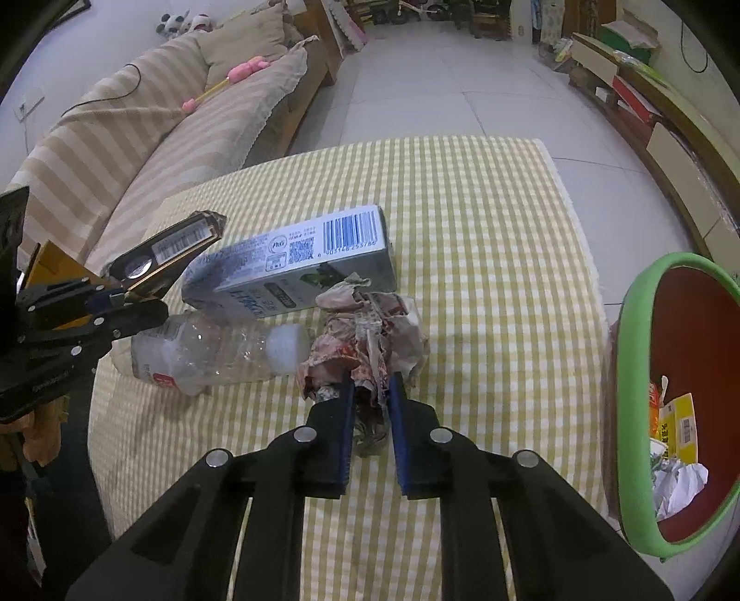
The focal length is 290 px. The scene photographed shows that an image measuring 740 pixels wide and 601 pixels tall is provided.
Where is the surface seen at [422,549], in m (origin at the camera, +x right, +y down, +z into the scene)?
(0.030, 0.136, 0.119)

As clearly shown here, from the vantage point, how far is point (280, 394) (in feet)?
0.583

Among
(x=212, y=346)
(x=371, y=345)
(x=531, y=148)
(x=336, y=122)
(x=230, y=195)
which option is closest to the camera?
(x=371, y=345)

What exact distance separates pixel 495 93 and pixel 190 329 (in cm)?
158.1

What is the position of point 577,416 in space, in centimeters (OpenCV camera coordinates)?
(12.4, 6.2, 12.8)

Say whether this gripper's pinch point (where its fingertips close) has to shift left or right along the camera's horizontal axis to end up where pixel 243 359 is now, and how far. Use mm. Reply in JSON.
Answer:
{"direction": "left", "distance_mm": 82}

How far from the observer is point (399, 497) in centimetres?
13.6

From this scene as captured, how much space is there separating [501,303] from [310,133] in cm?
130.3

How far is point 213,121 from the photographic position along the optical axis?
61.8 cm

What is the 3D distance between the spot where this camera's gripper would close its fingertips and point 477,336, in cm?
7.6

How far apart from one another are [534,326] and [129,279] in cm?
24.1

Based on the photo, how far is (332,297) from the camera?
0.442 ft

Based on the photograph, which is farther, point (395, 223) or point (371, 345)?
point (395, 223)

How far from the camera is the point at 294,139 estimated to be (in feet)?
3.547

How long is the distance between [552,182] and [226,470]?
287mm

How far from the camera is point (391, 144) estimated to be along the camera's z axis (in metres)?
0.257

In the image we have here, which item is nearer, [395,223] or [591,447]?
[591,447]

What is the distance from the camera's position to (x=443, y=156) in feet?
0.765

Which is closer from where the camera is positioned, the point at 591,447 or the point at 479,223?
the point at 591,447

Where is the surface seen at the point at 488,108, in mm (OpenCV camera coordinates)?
(521, -902, 948)

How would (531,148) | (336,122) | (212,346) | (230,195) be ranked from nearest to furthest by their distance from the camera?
1. (212,346)
2. (531,148)
3. (230,195)
4. (336,122)

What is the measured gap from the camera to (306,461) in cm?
6.9

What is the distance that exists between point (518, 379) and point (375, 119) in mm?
1266

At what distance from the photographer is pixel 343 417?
8.8 centimetres

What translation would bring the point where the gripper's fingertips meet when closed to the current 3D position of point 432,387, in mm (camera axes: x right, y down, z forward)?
(35, 8, 30)

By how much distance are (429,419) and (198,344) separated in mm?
151

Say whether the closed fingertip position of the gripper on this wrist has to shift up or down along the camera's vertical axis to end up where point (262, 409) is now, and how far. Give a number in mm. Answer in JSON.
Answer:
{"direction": "down", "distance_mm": 30}
